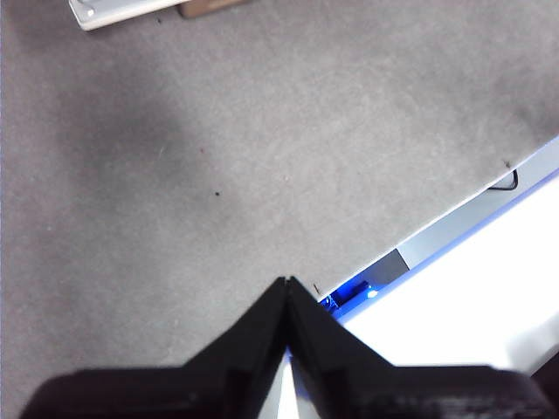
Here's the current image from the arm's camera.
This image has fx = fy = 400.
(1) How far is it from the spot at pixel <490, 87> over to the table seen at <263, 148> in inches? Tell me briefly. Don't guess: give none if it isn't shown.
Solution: Straight line: 9.2 inches.
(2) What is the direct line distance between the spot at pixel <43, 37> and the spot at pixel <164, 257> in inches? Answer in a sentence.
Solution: It's about 7.4 inches.
